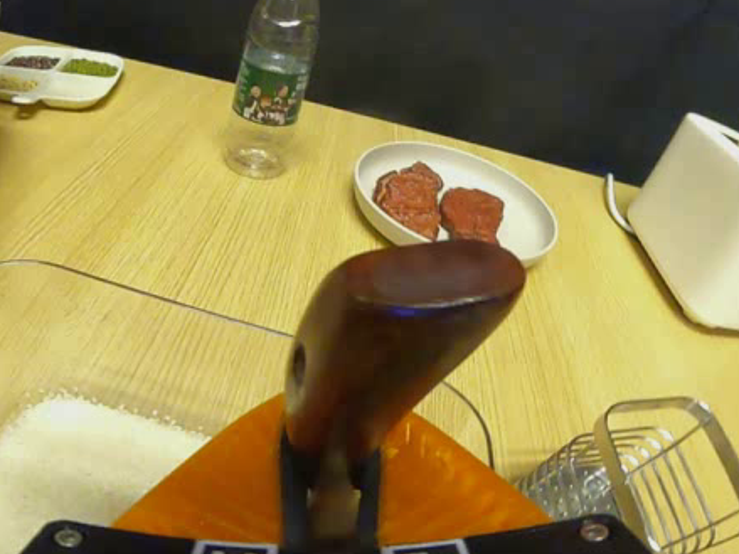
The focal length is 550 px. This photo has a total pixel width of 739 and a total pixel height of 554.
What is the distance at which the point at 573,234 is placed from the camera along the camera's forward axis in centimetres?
54.2

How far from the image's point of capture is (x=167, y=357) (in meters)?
0.301

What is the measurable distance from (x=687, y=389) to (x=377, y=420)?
0.391m

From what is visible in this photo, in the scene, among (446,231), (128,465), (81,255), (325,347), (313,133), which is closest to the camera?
(325,347)

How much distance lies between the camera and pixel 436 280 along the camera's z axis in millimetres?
79

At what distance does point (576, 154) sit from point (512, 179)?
235mm

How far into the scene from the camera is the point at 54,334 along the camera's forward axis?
0.283 metres

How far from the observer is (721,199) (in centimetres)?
43.0

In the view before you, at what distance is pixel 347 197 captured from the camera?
49.5 cm

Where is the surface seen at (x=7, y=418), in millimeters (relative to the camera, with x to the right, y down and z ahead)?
(-180, 96, 227)

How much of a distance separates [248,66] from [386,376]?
404 mm

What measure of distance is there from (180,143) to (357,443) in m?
0.469

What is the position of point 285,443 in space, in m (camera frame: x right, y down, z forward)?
(-0.018, 0.043, 0.116)

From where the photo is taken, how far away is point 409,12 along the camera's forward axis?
58.6 centimetres

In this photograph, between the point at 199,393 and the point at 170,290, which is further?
the point at 170,290

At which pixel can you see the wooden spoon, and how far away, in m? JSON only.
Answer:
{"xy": [386, 340], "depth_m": 0.078}

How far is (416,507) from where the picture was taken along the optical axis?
9.9 cm
